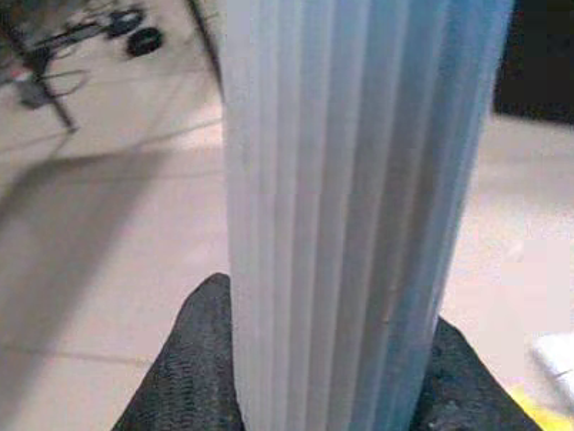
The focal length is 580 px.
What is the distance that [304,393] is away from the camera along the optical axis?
6.0 centimetres

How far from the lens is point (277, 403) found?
0.061 m

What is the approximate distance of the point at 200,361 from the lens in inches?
2.83

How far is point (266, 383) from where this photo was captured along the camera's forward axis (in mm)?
62

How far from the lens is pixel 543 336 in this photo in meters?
0.882

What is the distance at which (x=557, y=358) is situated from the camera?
828 mm

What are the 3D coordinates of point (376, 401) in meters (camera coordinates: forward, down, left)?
(0.061, 0.020, -0.009)

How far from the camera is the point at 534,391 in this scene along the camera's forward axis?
2.696ft

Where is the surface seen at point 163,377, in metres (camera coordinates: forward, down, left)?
(0.074, 0.021, 0.016)

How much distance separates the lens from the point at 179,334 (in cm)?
8.5

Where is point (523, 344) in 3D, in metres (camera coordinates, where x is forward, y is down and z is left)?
(0.879, 0.194, -0.354)

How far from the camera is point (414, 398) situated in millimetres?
63
